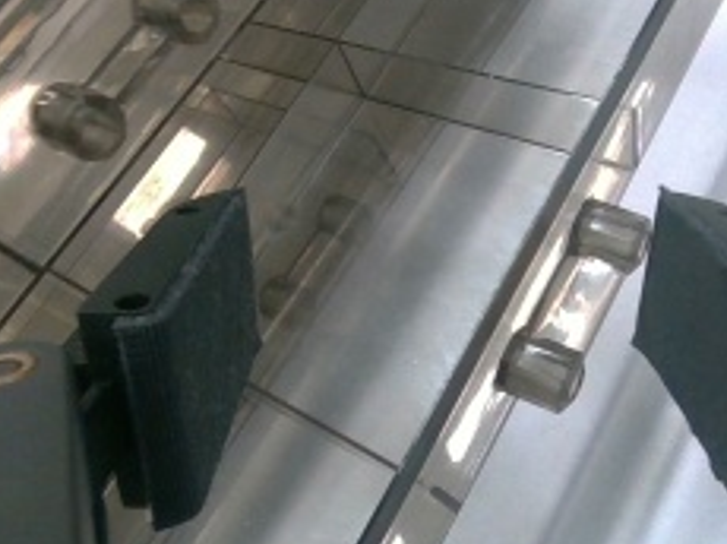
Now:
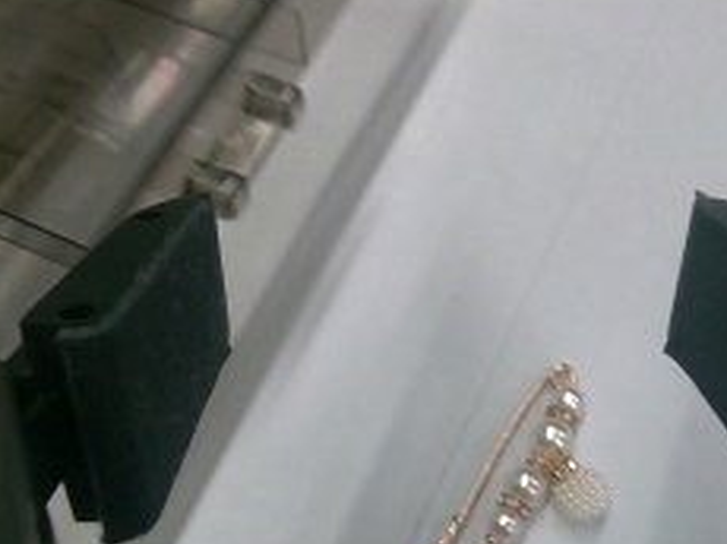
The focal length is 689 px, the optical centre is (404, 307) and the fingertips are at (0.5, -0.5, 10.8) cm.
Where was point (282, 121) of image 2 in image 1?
[627, 265]
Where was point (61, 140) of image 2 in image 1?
[332, 266]
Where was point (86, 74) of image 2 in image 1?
[360, 187]
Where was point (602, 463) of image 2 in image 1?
out of view
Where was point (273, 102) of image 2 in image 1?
[618, 244]
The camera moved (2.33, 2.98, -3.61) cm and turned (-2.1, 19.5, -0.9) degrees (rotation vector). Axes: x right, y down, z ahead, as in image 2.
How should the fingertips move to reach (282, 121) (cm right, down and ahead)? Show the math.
Same point in image 1: (627, 265)
Lens distortion: small
Without the rotation = (627, 265) rotated by (2.1, -19.5, 0.9) degrees = (386, 244)
Parallax in y = 244 - 121 = 123 px
Pixels from centre = 244 - 307 = -63 px
Depth = (focal length · move down - pixels from centre · move ahead) / parallax = (689 · 2.98 - (-63) · (-3.61)) / 123 = (2053.22 - 227.43) / 123 = 1825.79 / 123 = 14.8 cm
Right of the camera = (x - centre x) · depth / focal length = (282 - 404) · 14.8 / 689 = -2.6 cm
Down from the camera = (y - centre y) · depth / focal length = (121 - 307) · 14.8 / 689 = -4.0 cm
Offset = (right, down, depth) - fingertips = (-2.6, -4.0, 14.8) - (0.5, -0.5, 10.8) = (-3.1, -3.5, 4.0) cm
If I closed now, would that point be between the fingertips? no
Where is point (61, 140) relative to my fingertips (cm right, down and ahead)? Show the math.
Same point in image 1: (332, 266)
Lens distortion: small
Without the rotation = (332, 266) rotated by (2.1, -19.5, 0.9) degrees = (76, 232)
Parallax in y = 232 - 140 = 92 px
Pixels from centre = 232 - 307 = -75 px
Depth = (focal length · move down - pixels from centre · move ahead) / parallax = (689 · 2.98 - (-75) · (-3.61)) / 92 = (2053.22 - 270.75) / 92 = 1782.47 / 92 = 19.4 cm
Right of the camera = (x - centre x) · depth / focal length = (61 - 404) · 19.4 / 689 = -9.7 cm
Down from the camera = (y - centre y) · depth / focal length = (140 - 307) · 19.4 / 689 = -4.7 cm
Offset = (right, down, depth) - fingertips = (-9.7, -4.7, 19.4) - (0.5, -0.5, 10.8) = (-10.2, -4.2, 8.6) cm
If I closed now, would that point be between the fingertips? no
